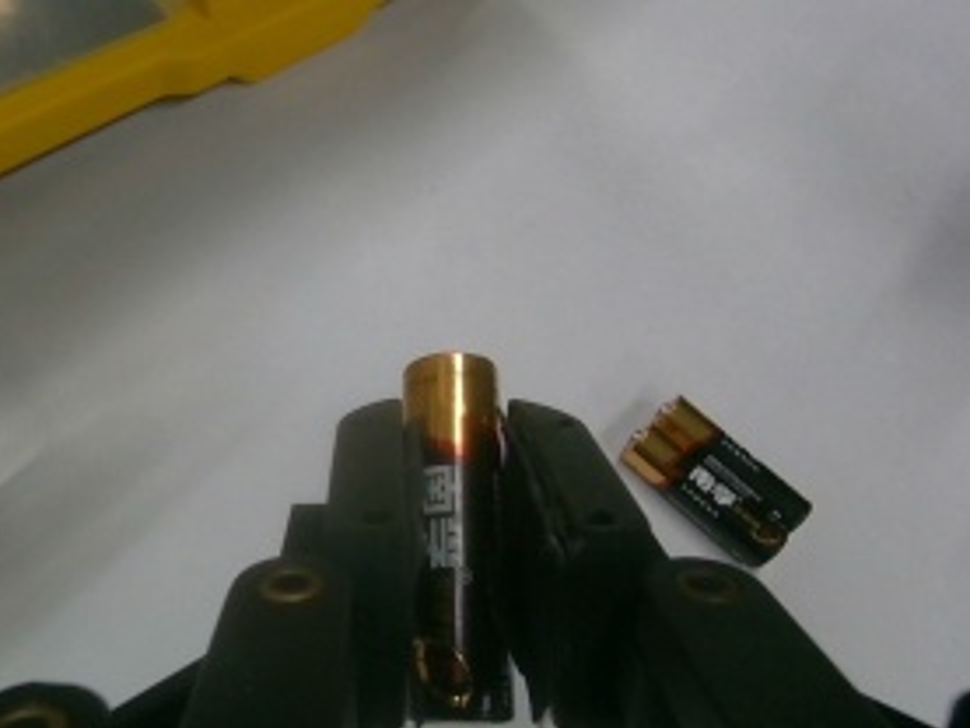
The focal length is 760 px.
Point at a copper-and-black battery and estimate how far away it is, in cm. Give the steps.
Position in the image: (449, 407)
Opposite edges: (451, 354), (464, 718)
Size in the image = sqrt((464 - 451)^2 + (718 - 354)^2) = 364 px
Physical size ≈ 4.7 cm
Depth = focal length * physical size / size in the image = 760 * 4.7 / 364 = 9.8 cm
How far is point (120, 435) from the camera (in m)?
0.197
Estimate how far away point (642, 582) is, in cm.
7.1
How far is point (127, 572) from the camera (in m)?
0.184
